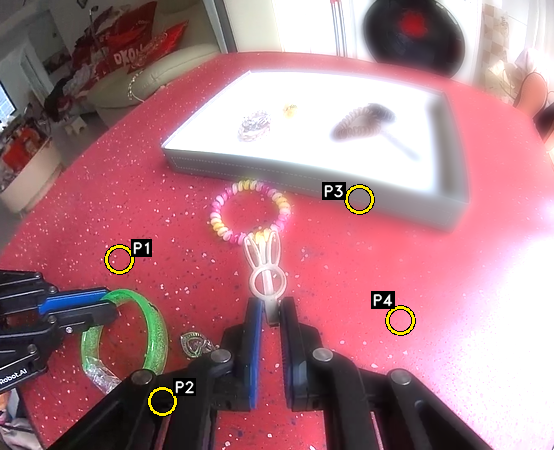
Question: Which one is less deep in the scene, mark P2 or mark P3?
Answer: Mark P2

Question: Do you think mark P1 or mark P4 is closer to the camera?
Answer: Mark P4

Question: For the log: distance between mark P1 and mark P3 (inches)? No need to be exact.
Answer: Approx. 9 in

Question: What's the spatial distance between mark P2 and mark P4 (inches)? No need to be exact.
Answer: Approx. 6 in

